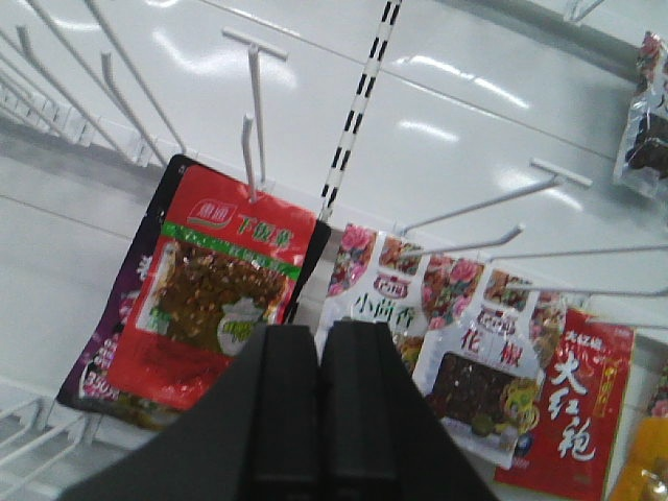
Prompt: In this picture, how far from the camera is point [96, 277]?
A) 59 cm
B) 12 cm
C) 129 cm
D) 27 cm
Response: A

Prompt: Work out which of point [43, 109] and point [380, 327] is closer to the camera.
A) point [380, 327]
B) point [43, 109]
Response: A

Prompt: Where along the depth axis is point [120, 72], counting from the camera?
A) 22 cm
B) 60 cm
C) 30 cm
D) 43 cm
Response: B

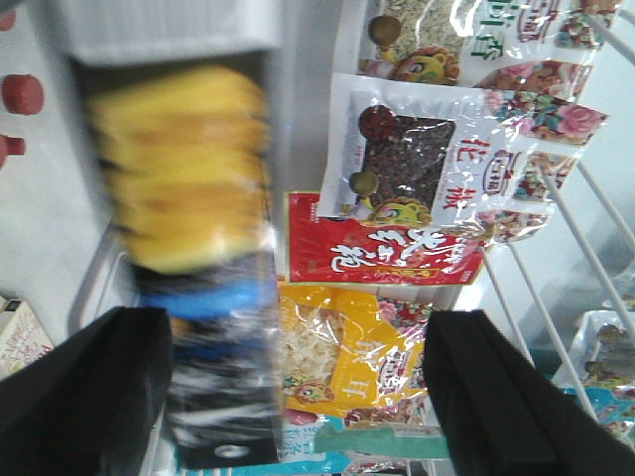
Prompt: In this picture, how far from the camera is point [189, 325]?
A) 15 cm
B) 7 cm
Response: A

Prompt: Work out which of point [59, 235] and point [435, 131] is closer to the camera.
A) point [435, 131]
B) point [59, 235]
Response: A

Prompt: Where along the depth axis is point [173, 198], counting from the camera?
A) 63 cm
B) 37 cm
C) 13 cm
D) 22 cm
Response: C

